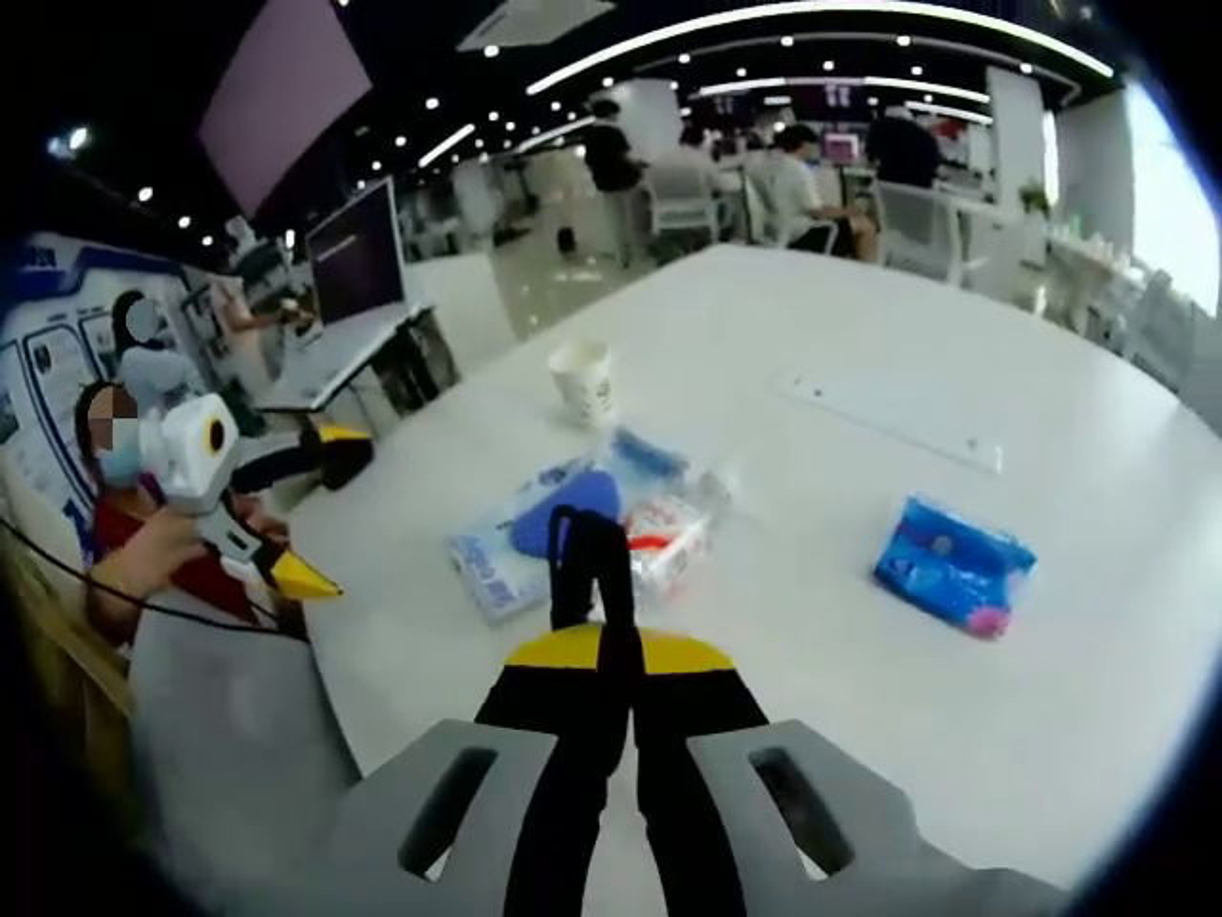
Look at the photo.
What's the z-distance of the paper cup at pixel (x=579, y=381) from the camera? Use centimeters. roughly 42.2 cm
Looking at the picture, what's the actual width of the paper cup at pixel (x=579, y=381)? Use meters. roughly 0.056 m
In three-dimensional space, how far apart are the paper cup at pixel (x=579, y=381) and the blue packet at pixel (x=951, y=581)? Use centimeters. roughly 39.2 cm
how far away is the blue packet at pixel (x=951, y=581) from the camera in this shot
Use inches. roughly 8.2 in
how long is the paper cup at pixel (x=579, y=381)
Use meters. roughly 0.093 m
